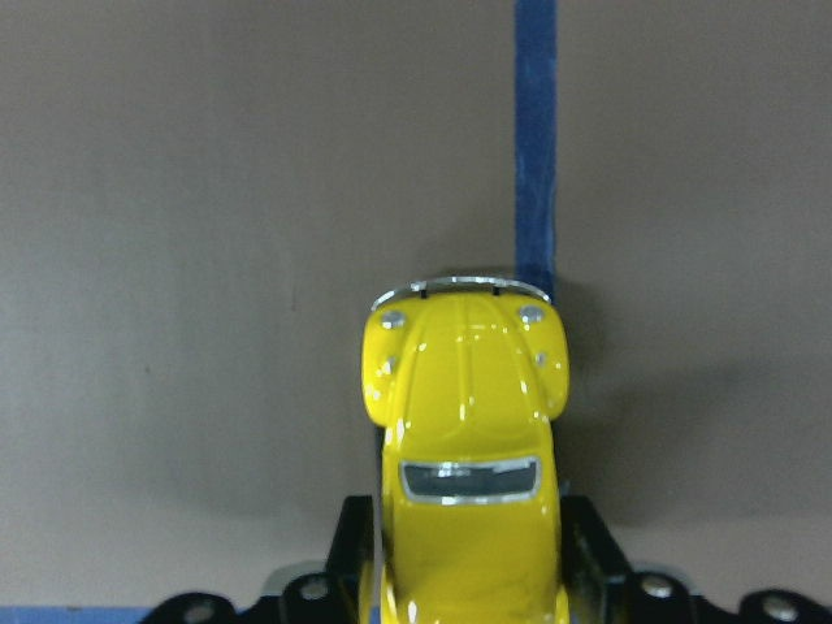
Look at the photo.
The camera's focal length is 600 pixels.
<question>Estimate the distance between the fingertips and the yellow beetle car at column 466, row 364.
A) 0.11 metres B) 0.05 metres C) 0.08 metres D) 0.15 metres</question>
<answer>B) 0.05 metres</answer>
